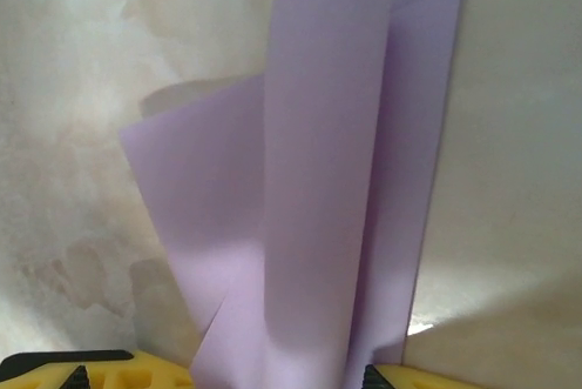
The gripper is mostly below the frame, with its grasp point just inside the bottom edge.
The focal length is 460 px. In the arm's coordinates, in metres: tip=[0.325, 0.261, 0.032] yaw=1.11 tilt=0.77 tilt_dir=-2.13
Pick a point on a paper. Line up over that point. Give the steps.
Paper: pixel (254, 173)
Where the gripper would land: (270, 355)
Gap right in the image: about -0.009 m
Gap up in the image: about 0.039 m
Image right, in the arm's axes = (cos(yaw), sin(yaw)) = (cos(1.11), sin(1.11)) = (0.445, 0.896)
Image up, in the arm's axes = (-sin(yaw), cos(yaw)) = (-0.896, 0.445)
Move = gap right * image right + gap up * image up = -0.009 * (0.445, 0.896) + 0.039 * (-0.896, 0.445) = (-0.039, 0.009) m
New position = tip + move = (0.325, 0.261) + (-0.039, 0.009) = (0.286, 0.270) m
Length of the move = sqrt((-0.039)^2 + 0.009^2) = 0.040 m
Lined up before the move (within 0.02 m)? 0.040 >= 0.02, so no
